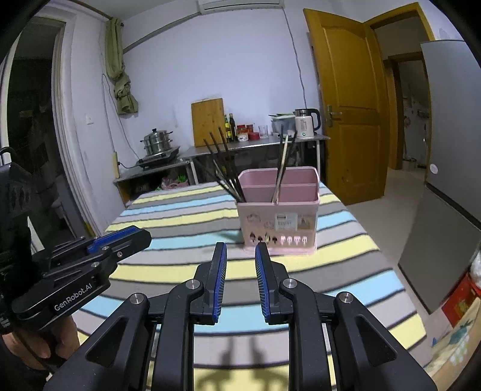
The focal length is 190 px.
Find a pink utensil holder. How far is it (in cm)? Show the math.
Pixel: (286, 226)
Edge pixels: (237, 212), (317, 209)
Span in the image = √((317 - 237)² + (212 - 209)²) = 80 px
Physical span ≈ 13.7 cm
Distance from the camera = focal length · physical span / span in the image = 190 · 13.7 / 80 = 32.5 cm
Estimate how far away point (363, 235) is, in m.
0.321
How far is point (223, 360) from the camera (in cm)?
17.2
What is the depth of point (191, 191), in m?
0.716
